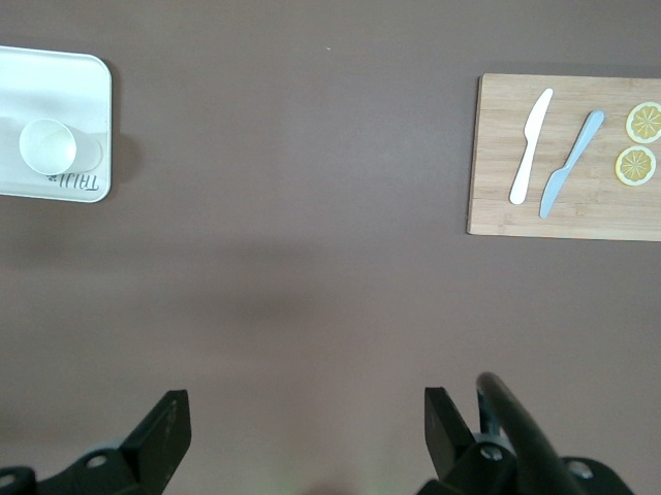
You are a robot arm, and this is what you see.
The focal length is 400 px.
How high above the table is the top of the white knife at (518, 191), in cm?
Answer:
1.7 cm
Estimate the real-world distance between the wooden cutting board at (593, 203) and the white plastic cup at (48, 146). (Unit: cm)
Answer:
81.7 cm
